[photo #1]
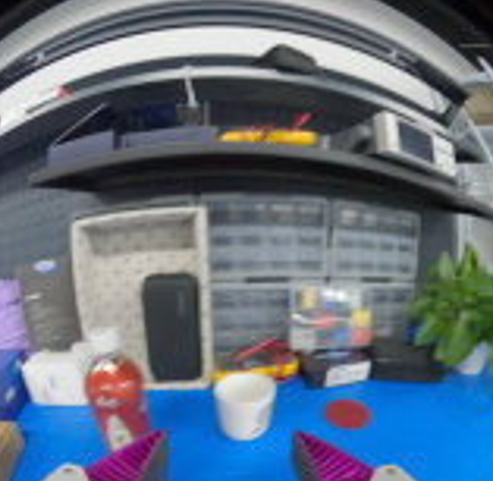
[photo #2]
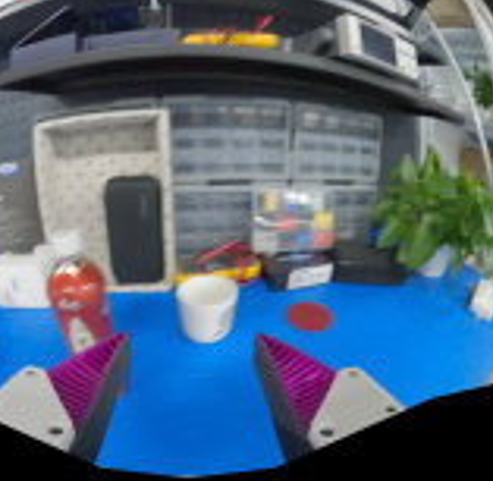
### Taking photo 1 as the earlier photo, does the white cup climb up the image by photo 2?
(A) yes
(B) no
A

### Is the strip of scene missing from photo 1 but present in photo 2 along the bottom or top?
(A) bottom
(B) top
A

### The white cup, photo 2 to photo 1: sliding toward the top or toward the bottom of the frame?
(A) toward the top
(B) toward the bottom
B

